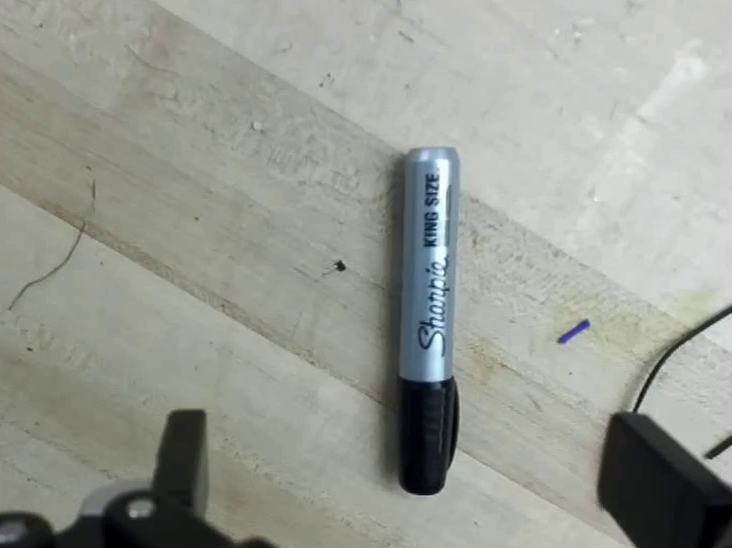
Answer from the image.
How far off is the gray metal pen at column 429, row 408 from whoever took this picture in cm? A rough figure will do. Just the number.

29

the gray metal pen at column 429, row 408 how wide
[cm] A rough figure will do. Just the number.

2

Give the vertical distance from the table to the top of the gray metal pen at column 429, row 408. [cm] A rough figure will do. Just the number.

2

